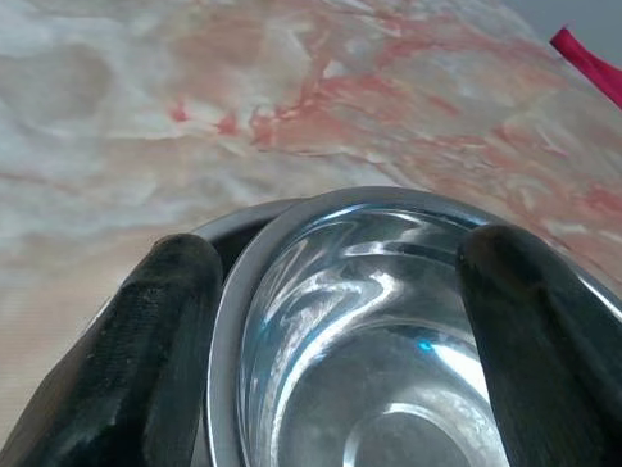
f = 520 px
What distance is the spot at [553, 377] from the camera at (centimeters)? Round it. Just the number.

7

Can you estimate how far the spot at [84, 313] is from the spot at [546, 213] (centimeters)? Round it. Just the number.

26

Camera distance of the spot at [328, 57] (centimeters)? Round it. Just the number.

35

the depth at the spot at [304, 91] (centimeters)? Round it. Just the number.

30

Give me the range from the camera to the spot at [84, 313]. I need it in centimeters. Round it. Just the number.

16

